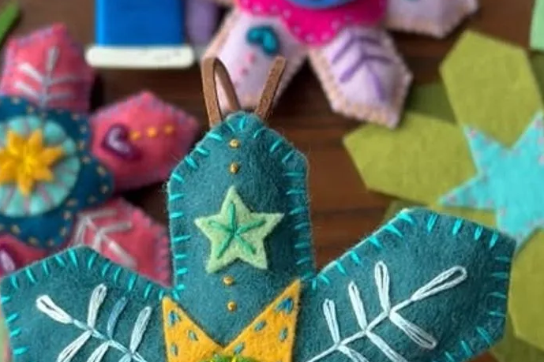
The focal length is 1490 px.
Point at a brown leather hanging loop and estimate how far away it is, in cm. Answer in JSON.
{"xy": [212, 86], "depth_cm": 33.0}
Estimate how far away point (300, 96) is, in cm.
49.0
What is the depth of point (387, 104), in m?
0.481
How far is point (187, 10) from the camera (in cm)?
49.9
